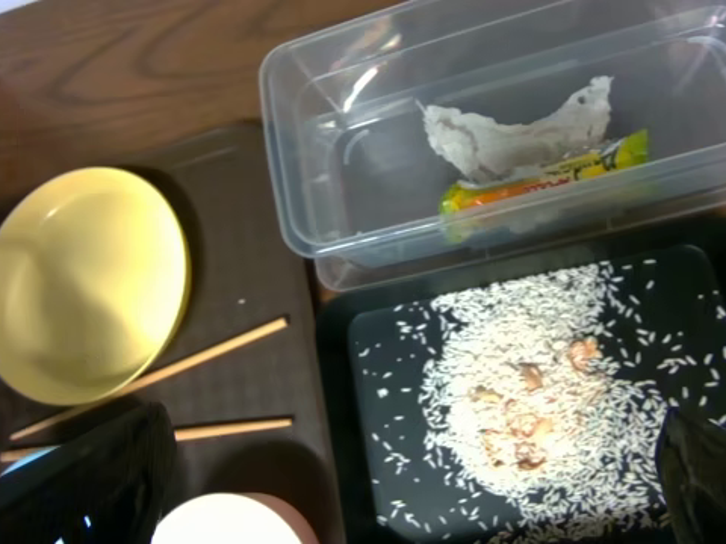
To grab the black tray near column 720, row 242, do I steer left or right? Right
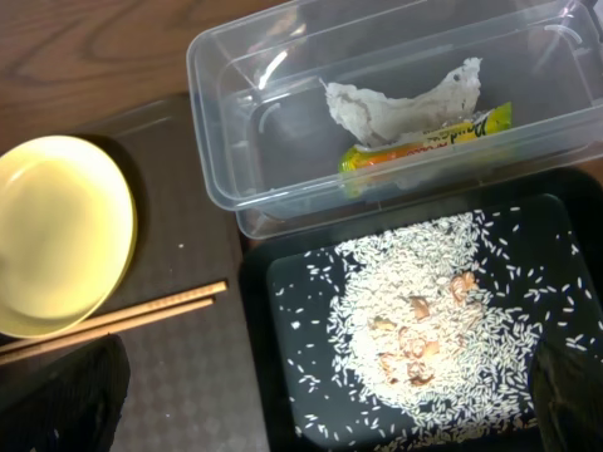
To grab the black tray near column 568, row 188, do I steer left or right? Right
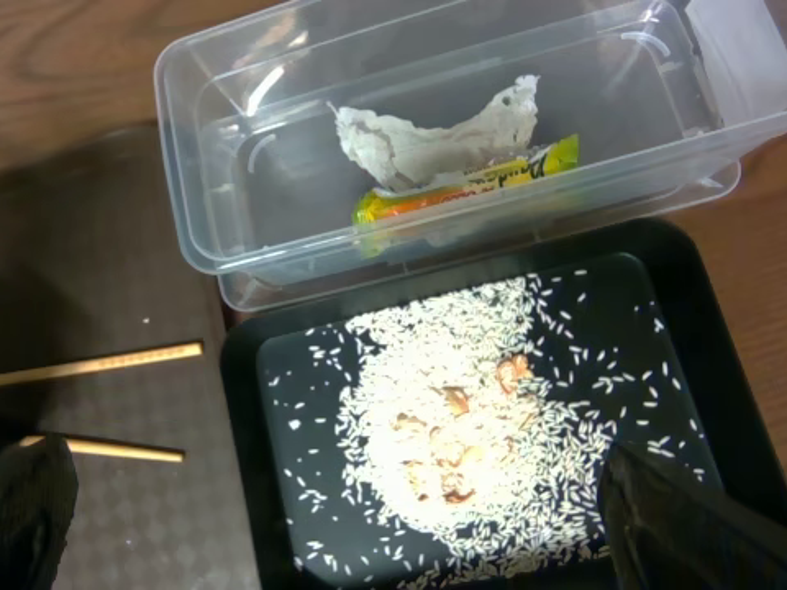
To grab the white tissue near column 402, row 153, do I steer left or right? Right
